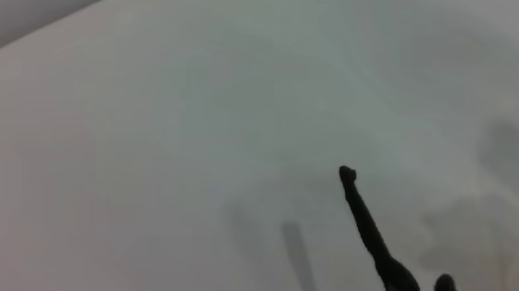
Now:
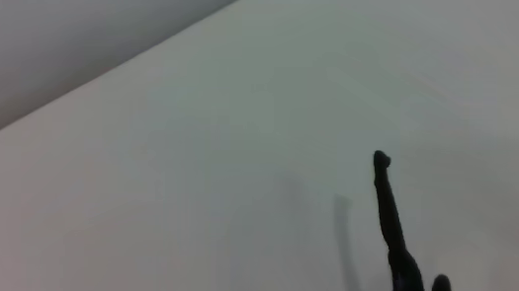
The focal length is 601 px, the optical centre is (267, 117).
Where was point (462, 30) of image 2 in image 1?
[313, 42]
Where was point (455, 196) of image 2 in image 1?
[309, 191]
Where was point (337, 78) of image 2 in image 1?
[197, 84]
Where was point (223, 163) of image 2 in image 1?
[78, 167]
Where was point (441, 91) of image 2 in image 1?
[295, 96]
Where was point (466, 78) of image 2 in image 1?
[317, 85]
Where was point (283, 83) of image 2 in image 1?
[142, 89]
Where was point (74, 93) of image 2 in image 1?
out of view
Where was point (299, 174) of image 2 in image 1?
[158, 176]
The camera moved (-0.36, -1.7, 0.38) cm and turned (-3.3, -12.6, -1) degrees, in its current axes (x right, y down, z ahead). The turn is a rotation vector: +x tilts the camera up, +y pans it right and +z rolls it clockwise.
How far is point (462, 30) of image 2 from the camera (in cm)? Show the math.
In image 1: (313, 42)
Lens distortion: small
With the camera's turn undone = (313, 42) rotated by (3.3, 12.6, 1) degrees = (453, 4)
Parallax in y = 4 − 30 = -26 px
Pixels from centre = 4 − 117 = -113 px
Depth = (focal length × move down − pixels from centre × move ahead) / parallax = (601 × (-1.7) − (-113) × 0.38) / (-26) = (-1021.7 − (-42.94)) / (-26) = -978.76 / (-26) = 37.6 cm
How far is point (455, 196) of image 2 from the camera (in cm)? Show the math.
In image 1: (309, 191)
Lens distortion: small
With the camera's turn undone = (309, 191) rotated by (3.3, 12.6, 1) degrees = (444, 160)
Parallax in y = 160 − 196 = -36 px
Pixels from centre = 160 − 117 = 43 px
Depth = (focal length × move down − pixels from centre × move ahead) / parallax = (601 × (-1.7) − 43 × 0.38) / (-36) = (-1021.7 − 16.34) / (-36) = -1038.04 / (-36) = 28.8 cm
